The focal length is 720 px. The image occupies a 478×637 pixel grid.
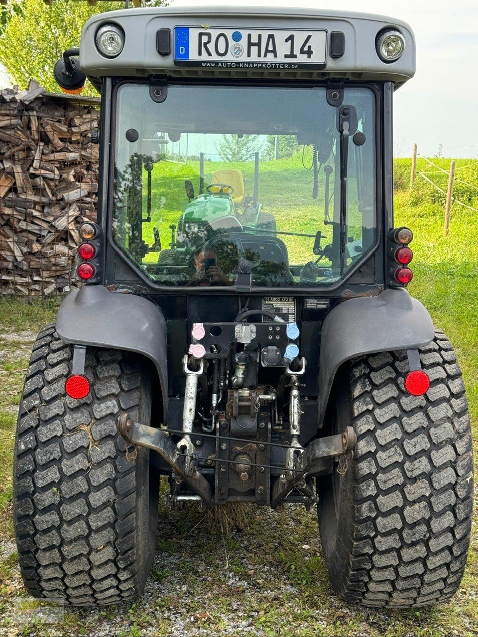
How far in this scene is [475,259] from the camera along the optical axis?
1207cm

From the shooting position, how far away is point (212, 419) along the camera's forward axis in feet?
10.7

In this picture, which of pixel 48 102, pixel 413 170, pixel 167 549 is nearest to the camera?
pixel 167 549

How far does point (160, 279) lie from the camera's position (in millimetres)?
3221

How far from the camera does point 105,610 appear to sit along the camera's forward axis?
3.14 m

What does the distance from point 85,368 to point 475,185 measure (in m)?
16.7

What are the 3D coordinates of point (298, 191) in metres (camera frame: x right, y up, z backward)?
(0.27, 0.57, -3.27)

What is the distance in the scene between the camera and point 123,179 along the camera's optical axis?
3.22 metres

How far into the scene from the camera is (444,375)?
298 centimetres

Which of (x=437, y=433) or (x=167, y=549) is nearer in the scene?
(x=437, y=433)

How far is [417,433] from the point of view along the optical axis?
9.36 feet

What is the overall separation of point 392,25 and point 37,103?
706 centimetres

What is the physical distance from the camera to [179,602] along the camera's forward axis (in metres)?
3.21

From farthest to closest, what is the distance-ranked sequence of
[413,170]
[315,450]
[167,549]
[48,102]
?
[413,170] → [48,102] → [167,549] → [315,450]

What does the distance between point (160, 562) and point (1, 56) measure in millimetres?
30355

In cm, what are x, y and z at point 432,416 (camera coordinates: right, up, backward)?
(77, -39, -288)

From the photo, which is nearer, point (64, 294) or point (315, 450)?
point (315, 450)

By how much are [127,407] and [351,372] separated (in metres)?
0.93

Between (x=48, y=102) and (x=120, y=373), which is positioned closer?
(x=120, y=373)

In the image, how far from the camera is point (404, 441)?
2840 mm

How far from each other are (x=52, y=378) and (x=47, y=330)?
1.29 feet

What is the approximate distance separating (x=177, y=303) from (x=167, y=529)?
1.38m

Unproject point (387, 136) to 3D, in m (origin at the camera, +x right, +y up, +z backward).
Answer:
(0.66, 0.81, -3.20)
